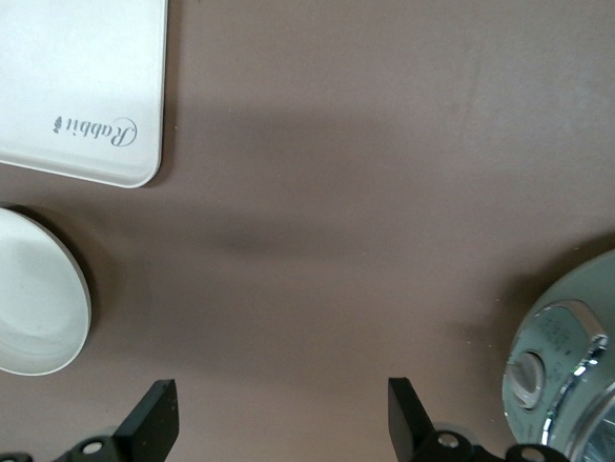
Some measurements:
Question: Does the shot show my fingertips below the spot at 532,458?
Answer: No.

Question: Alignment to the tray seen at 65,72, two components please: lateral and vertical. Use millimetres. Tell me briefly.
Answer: 210 mm left and 190 mm up to line up with the tray seen at 65,72.

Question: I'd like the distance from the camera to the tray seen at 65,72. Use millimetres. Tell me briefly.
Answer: It's roughly 369 mm from the lens.

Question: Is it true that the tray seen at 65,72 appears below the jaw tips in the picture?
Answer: No.

